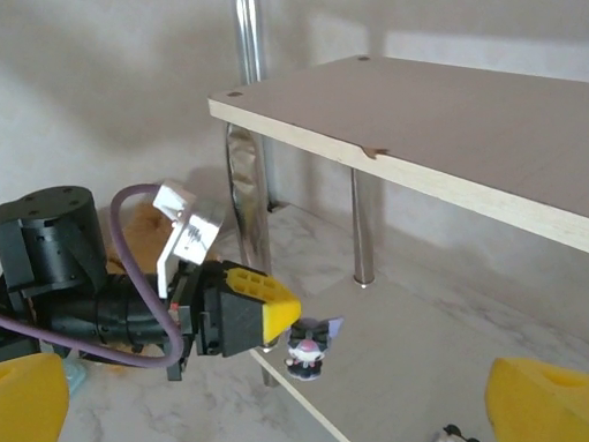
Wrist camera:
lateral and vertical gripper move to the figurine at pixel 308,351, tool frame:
right by 2.5 centimeters, then down by 18.3 centimeters
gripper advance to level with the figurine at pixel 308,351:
20.8 centimeters
